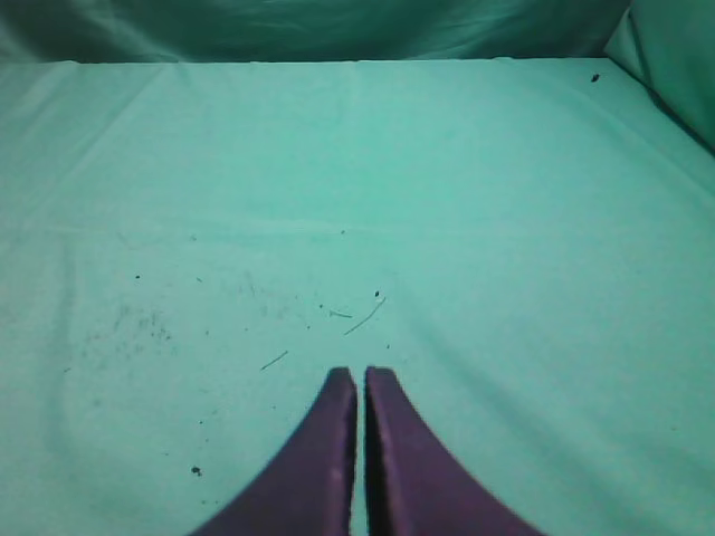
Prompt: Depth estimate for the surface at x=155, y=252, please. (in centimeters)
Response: 37 cm

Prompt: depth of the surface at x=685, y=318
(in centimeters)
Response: 30 cm

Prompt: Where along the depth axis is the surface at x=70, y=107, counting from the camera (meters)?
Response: 0.58 m

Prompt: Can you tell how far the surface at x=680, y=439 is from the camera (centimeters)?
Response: 24 cm

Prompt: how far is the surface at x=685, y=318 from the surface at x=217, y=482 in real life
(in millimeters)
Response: 252 mm

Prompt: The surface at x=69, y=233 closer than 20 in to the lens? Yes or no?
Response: Yes

